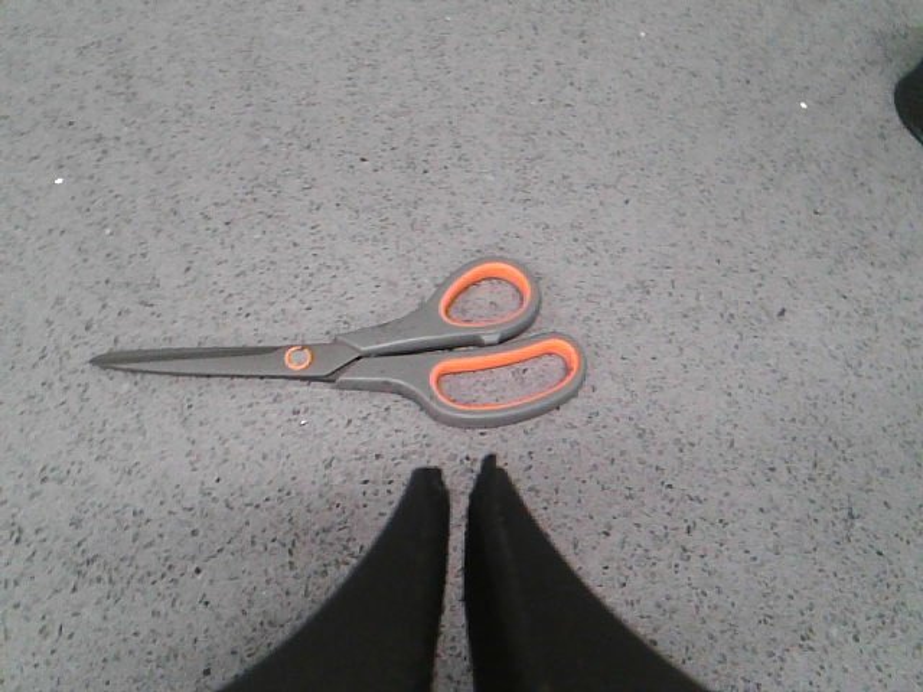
How far is the scissors from where the picture was taken?
=> Approximately 296 millimetres.
The scissors sideways from the fingers: how far?
=> 23 millimetres left.
